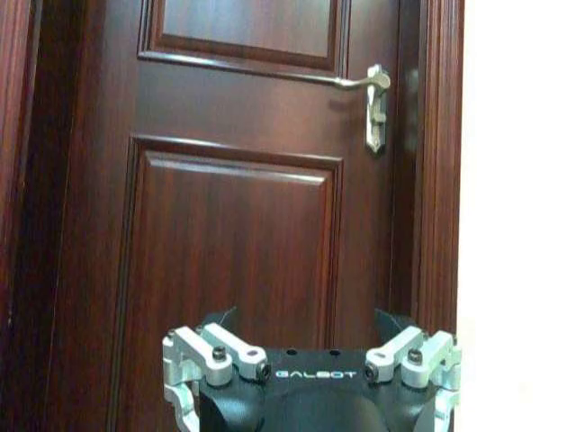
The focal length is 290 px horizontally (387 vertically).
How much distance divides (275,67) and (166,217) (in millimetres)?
337

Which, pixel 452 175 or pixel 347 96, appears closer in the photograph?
pixel 452 175

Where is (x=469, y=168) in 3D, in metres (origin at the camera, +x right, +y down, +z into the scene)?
(0.345, -0.073, 0.566)

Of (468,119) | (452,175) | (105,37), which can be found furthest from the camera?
(105,37)

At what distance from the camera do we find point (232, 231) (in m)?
0.62

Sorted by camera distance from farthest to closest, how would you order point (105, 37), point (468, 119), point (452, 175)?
point (105, 37) > point (468, 119) > point (452, 175)

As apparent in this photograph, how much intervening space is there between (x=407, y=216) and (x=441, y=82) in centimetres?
19.7

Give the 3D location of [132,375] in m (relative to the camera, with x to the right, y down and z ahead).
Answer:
(-0.321, 0.237, 0.587)

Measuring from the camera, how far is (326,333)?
625 mm

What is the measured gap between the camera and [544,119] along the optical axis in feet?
1.92

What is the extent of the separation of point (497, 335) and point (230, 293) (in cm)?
52.4

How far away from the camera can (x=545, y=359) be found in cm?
56.0

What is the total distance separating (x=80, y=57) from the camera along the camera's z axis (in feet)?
1.98

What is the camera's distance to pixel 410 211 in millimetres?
564

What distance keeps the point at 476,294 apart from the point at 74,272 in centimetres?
78.9

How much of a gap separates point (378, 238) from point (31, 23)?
2.331 ft

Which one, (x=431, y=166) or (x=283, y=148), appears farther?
(x=283, y=148)

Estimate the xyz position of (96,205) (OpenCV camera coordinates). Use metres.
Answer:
(-0.399, -0.020, 0.596)

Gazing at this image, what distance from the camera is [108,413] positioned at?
57.9 cm

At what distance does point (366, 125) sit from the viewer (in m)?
0.65

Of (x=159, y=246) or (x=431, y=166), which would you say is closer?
(x=431, y=166)

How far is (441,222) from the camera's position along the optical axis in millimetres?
525

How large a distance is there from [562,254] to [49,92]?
1.01m
